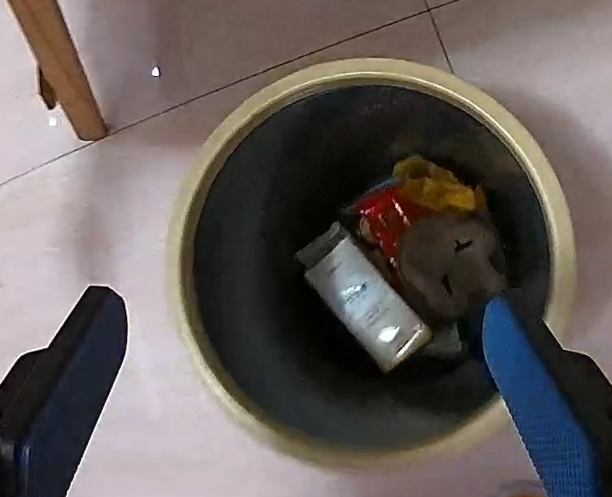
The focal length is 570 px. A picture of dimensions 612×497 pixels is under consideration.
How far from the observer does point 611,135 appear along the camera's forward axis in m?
0.49

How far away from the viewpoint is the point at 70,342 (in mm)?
104

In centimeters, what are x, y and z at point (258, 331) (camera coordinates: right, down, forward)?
(-3.5, 6.3, 41.7)

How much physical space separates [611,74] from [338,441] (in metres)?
0.44

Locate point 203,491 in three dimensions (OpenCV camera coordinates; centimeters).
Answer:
(-12.0, 29.8, 62.9)

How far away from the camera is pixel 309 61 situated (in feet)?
1.96

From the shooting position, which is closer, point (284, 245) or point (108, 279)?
point (284, 245)

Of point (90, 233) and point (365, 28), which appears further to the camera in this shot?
point (90, 233)

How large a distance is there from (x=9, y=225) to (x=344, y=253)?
1.716 feet

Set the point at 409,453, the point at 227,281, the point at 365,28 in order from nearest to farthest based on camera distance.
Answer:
the point at 409,453 → the point at 227,281 → the point at 365,28

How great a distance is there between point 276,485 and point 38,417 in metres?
0.57

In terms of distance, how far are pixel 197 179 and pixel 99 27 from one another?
0.49 meters

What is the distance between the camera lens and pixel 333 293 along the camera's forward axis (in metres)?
0.50

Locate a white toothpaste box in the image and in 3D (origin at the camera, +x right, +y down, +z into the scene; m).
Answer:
(365, 297), at (0.051, 0.044, 0.490)

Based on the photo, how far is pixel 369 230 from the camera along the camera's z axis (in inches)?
19.97

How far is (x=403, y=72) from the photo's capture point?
303 millimetres

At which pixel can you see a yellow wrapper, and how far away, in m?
(431, 183), 0.489 m

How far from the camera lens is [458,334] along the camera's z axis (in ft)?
1.64

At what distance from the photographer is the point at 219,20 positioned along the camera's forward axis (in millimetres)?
635

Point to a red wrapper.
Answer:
(386,215)
